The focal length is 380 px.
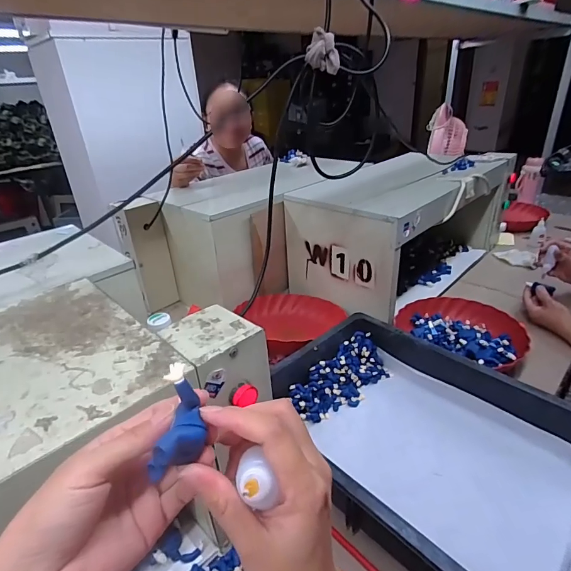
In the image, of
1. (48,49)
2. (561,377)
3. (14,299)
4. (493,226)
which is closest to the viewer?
(14,299)

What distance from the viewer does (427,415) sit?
1.988 ft

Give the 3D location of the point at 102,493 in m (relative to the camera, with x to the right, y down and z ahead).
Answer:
(-0.093, 0.106, 0.193)

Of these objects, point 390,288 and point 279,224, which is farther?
point 279,224

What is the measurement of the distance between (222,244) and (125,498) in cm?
63.9

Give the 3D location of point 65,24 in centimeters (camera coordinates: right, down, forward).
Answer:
(-87.1, -103.6, 150.8)

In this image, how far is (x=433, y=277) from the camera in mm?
997

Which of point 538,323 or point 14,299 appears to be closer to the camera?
point 14,299

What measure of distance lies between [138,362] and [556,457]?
563mm

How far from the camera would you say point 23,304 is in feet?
1.579

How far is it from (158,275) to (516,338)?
0.813 metres

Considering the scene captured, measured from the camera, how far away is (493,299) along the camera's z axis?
3.003 feet

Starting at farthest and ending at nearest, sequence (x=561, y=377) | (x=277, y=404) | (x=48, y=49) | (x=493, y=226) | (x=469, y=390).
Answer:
(x=48, y=49)
(x=493, y=226)
(x=561, y=377)
(x=469, y=390)
(x=277, y=404)

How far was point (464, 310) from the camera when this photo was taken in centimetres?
84.3

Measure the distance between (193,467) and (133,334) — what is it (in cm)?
23.7

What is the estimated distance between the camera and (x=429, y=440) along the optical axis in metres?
0.574

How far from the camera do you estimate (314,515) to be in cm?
19.6

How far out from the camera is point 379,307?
2.605ft

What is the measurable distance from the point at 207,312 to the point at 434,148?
4.534 ft

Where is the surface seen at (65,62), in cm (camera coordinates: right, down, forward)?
(-91.0, -92.3, 157.4)

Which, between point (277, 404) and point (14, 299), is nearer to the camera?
point (277, 404)

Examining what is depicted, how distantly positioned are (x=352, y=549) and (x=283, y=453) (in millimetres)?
354

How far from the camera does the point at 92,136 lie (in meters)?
1.748
